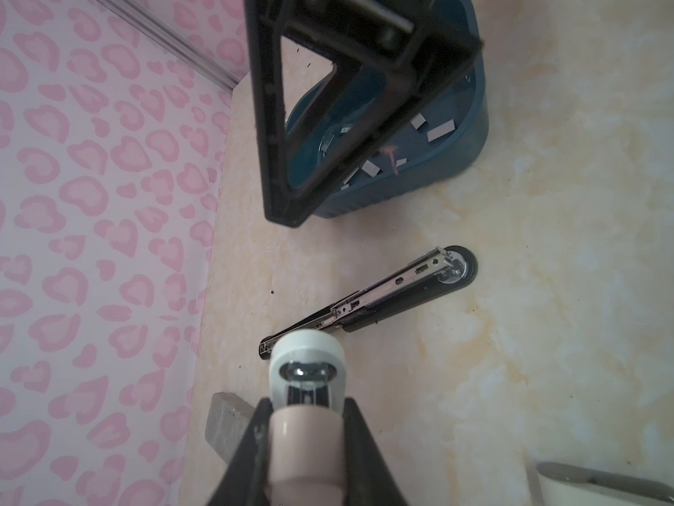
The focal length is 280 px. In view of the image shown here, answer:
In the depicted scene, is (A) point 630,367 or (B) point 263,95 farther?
(A) point 630,367

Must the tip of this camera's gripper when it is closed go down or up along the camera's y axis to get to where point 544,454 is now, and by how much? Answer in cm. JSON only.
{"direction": "down", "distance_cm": 7.9}

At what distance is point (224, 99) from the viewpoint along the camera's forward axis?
29.47 inches

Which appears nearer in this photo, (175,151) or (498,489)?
(498,489)

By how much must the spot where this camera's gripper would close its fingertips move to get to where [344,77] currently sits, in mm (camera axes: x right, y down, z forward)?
(15, -140, 61)

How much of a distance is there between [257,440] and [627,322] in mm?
243

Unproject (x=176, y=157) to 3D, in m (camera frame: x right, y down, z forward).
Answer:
(-0.378, -0.210, 0.623)

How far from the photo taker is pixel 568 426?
209mm

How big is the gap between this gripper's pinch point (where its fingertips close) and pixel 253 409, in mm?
366

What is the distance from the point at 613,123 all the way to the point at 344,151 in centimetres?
24.2

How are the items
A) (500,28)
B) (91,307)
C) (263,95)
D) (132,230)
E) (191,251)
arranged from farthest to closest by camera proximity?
(191,251)
(132,230)
(91,307)
(500,28)
(263,95)

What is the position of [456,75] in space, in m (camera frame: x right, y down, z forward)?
(0.033, -0.047, 0.085)

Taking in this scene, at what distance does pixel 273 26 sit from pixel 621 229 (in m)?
0.255

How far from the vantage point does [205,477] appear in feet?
1.484

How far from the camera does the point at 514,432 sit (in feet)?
0.739

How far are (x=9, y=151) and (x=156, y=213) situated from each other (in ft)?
0.770

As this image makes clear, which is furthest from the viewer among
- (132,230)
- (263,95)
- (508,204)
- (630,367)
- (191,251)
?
(191,251)

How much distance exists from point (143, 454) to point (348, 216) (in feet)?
1.808

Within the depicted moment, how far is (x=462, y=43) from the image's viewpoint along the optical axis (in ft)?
0.257

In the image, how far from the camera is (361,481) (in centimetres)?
6.3

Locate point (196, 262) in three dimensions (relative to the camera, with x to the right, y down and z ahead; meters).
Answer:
(-0.326, 0.020, 0.620)

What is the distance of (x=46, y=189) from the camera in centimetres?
43.7

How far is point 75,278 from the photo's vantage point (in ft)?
1.476

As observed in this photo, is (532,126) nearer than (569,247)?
No

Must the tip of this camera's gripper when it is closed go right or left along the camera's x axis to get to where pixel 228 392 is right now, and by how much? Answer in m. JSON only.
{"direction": "left", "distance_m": 0.173}

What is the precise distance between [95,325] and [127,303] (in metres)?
0.059

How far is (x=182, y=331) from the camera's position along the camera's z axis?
0.573m
